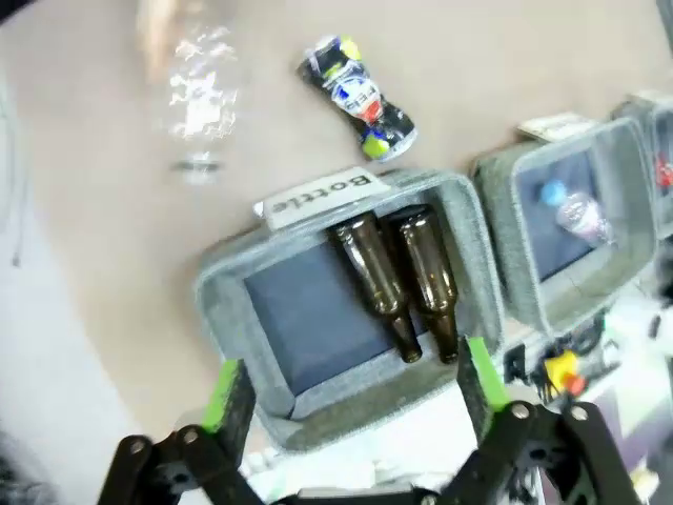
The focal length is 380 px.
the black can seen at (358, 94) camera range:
33.8 cm.
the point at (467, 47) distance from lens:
40.5 cm.
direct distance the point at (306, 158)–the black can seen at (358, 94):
8.5 cm.
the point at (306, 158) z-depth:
38.0 cm.
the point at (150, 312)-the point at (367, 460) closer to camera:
The point at (150, 312).
